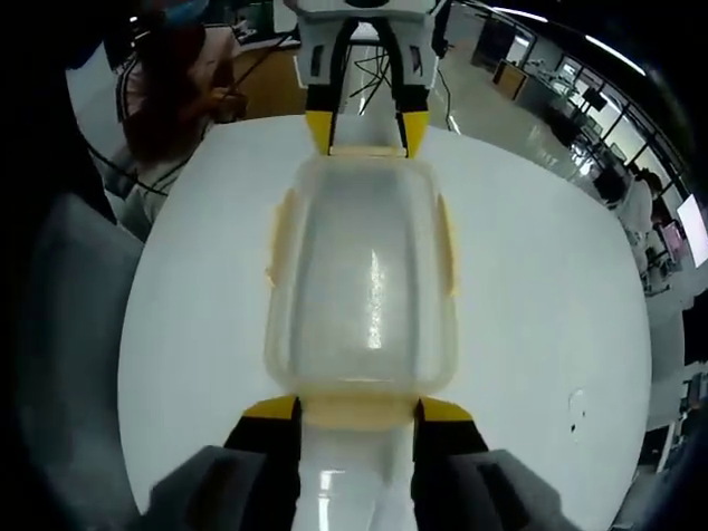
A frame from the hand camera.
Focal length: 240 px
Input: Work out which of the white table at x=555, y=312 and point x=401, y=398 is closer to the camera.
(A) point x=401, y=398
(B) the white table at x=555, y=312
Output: (A)
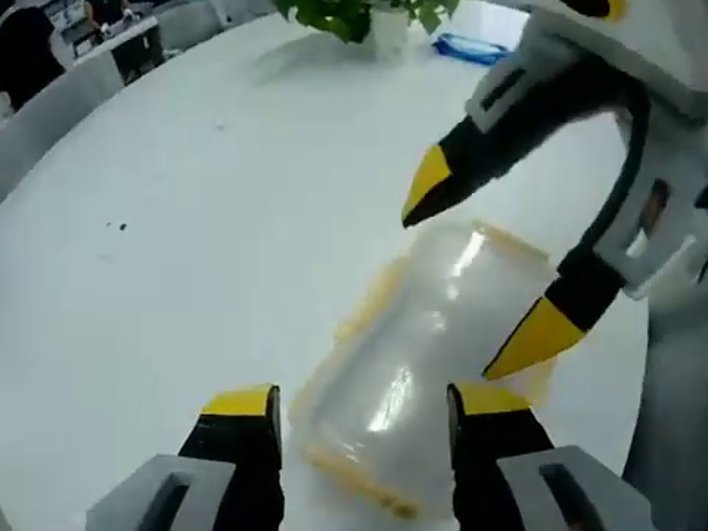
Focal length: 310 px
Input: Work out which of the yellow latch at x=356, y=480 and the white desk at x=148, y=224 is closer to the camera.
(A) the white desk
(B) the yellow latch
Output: (B)
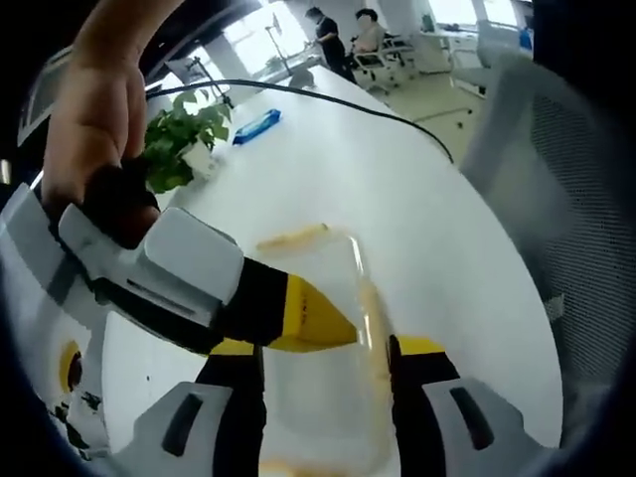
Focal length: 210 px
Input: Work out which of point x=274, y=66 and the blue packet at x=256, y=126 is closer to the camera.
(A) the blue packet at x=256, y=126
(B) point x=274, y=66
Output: (A)
